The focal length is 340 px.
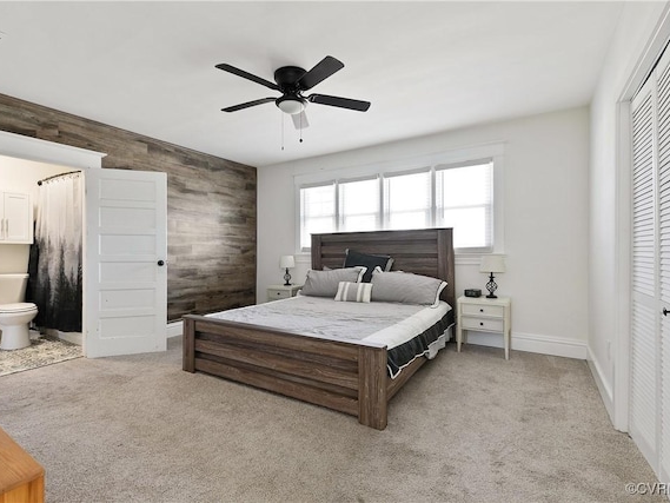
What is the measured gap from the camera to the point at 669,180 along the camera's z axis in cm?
166

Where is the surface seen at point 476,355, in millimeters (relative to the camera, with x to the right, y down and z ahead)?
(1480, 1091, 3686)

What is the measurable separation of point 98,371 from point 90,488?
1.85 m

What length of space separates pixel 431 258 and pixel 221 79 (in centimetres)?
293

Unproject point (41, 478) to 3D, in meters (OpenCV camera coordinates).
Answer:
(-0.85, 0.66, 0.97)

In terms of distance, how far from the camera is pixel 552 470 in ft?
5.82

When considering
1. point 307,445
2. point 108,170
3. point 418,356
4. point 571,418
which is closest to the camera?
point 307,445

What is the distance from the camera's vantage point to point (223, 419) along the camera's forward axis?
223 cm

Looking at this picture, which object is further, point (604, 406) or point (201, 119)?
point (201, 119)

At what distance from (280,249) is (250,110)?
8.21 ft

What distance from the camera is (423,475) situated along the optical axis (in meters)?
1.72

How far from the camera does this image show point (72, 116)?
351cm

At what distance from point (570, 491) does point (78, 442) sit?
259cm

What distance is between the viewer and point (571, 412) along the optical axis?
239 centimetres

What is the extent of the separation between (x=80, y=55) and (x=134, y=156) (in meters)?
1.76

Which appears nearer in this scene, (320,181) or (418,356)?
(418,356)

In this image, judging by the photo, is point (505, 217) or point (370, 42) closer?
point (370, 42)

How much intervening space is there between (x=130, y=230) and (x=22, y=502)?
3.27m

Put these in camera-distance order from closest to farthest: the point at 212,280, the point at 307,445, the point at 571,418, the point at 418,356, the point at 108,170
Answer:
the point at 307,445 → the point at 571,418 → the point at 418,356 → the point at 108,170 → the point at 212,280

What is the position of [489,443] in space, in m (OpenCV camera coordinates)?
(0.88, 1.11, 2.02)

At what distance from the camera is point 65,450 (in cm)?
187

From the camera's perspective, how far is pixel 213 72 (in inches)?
108

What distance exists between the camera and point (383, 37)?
2.35m
